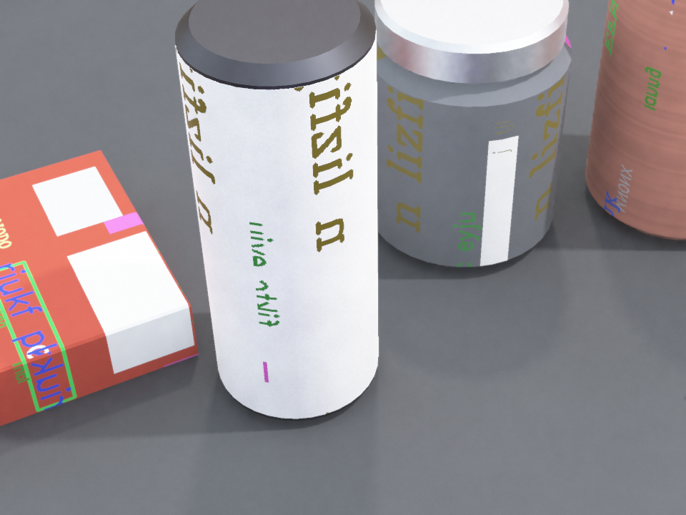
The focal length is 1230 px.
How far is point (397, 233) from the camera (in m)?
0.44
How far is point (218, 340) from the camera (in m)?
0.39
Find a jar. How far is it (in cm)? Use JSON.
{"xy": [469, 125], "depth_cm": 39.7}
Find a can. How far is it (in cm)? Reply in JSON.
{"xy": [286, 196], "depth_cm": 32.8}
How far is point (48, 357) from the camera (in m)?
0.39
